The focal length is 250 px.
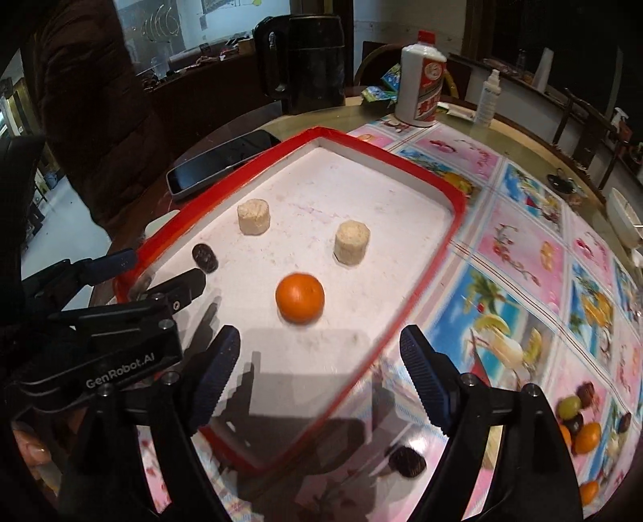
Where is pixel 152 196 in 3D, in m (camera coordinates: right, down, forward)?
(-0.268, -0.110, 0.322)

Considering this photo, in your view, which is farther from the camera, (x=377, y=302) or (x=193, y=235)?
(x=193, y=235)

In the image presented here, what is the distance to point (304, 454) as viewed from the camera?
0.413 ft

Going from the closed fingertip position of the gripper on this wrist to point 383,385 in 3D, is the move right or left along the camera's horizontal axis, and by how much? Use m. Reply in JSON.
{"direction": "right", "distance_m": 0.043}

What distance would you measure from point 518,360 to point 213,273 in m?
0.276

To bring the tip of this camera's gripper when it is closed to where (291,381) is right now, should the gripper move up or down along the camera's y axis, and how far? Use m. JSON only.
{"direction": "down", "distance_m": 0.042}

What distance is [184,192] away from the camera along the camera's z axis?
0.865 ft

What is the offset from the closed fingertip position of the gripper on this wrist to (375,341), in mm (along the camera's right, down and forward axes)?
(39, 18, 37)

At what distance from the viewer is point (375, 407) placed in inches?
5.61

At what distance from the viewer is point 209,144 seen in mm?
418

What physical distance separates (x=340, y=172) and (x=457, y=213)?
137 millimetres

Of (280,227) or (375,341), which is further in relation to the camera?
(280,227)

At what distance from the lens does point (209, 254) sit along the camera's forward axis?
19.3cm

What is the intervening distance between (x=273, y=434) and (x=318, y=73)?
0.566m

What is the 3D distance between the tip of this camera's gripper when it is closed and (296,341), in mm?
45

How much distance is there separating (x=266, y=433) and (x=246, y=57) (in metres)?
1.355

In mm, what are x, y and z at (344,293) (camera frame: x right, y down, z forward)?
(20, 22, 187)

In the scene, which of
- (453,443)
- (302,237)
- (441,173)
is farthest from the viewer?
(441,173)

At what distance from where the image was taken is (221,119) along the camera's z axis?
100.8 centimetres

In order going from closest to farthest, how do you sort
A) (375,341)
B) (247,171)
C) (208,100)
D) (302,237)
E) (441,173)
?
(375,341) < (302,237) < (247,171) < (441,173) < (208,100)

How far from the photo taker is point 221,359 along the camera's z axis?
0.090 m

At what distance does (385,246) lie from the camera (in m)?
0.211

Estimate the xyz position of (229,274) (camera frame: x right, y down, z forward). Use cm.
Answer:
(-7.5, 0.8, 19.8)

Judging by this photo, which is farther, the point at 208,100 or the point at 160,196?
the point at 208,100

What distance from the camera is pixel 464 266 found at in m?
0.201

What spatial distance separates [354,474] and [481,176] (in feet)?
1.235

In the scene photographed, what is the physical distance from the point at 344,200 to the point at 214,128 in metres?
1.126
